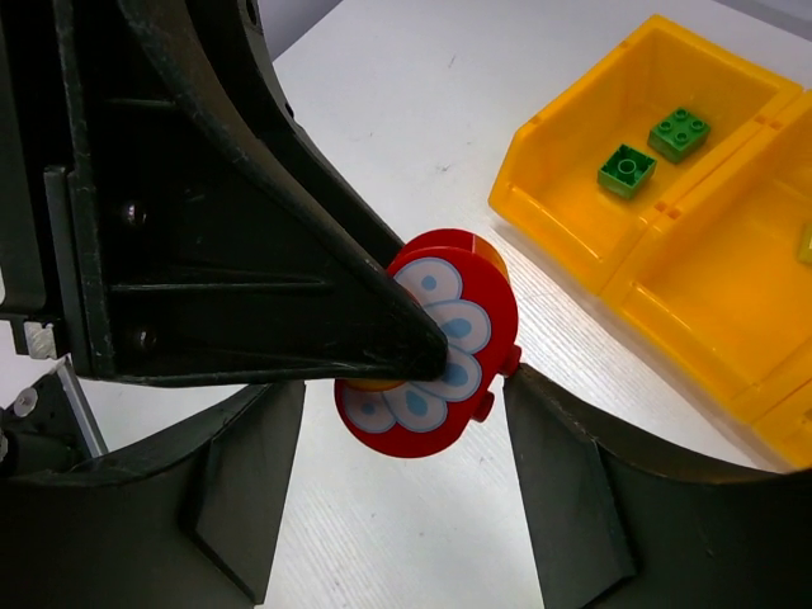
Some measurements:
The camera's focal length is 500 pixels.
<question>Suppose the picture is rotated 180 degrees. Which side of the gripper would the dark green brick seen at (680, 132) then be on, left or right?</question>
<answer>left</answer>
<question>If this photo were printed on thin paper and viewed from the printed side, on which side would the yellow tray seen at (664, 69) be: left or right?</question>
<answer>right</answer>
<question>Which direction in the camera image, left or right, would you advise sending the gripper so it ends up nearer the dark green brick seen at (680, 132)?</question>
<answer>right</answer>
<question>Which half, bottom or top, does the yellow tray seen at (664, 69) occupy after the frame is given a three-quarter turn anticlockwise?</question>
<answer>bottom</answer>
